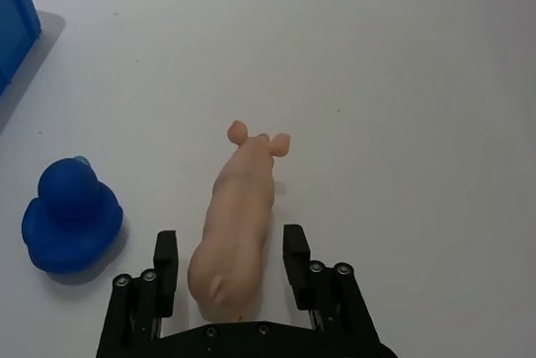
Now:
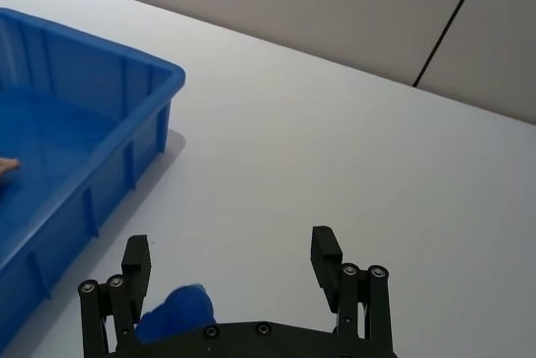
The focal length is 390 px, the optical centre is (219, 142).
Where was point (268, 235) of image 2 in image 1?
[169, 97]
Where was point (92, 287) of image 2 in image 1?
on the gripper
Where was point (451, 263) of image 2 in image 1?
[363, 81]
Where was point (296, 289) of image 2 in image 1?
[203, 141]
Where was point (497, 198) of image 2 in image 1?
[409, 9]
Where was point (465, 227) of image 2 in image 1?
[377, 44]
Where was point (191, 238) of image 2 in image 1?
[84, 119]
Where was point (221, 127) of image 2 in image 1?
out of view
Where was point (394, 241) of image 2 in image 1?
[304, 73]
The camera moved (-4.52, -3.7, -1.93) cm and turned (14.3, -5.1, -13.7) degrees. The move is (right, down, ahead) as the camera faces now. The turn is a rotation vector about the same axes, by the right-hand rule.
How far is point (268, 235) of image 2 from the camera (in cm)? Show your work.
In image 1: (169, 97)
Lens distortion: small
With the camera's turn undone = (169, 97) rotated by (-14.3, 5.1, 13.7) degrees = (204, 188)
Shift in x = 204 - 268 = -64 px
Pixels from centre = 204 - 219 = -15 px
Depth = (focal length × move right - pixels from centre × move ahead) / shift = (390 × (-4.52) - (-15) × (-1.93)) / (-64) = (-1762.8 - 28.95) / (-64) = -1791.75 / (-64) = 28.0 cm
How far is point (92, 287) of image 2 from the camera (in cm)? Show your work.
In image 1: it moves with the camera, so can't triangulate
Estimated depth ≈ 14.4 cm
